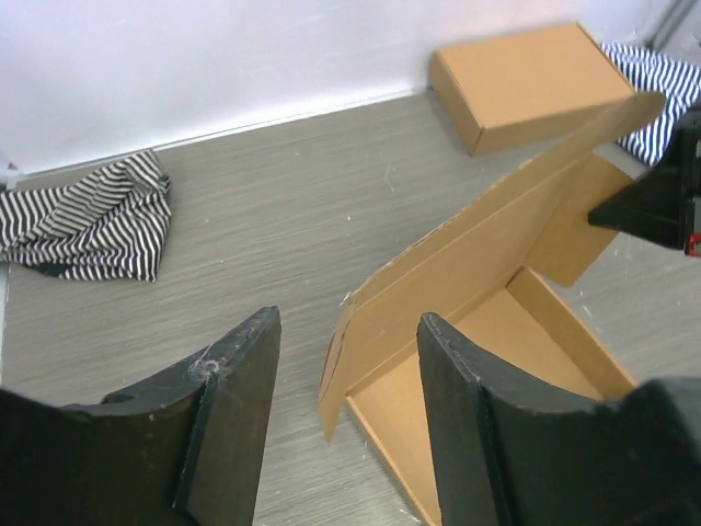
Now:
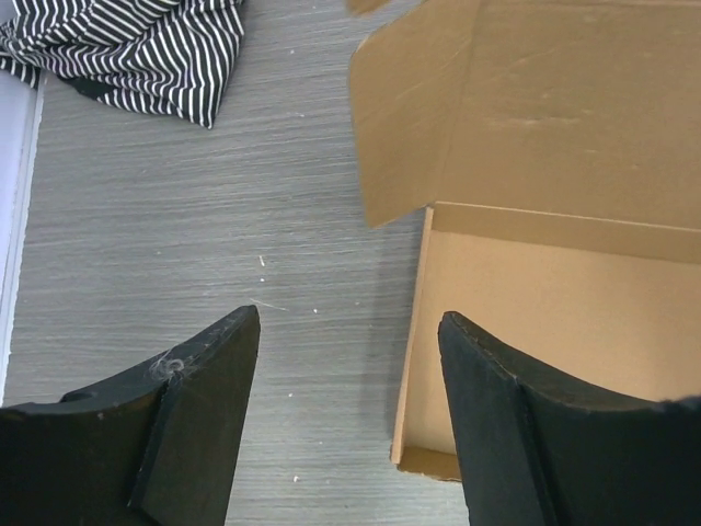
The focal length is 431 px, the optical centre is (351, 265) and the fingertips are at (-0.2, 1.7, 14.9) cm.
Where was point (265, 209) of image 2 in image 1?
[206, 330]
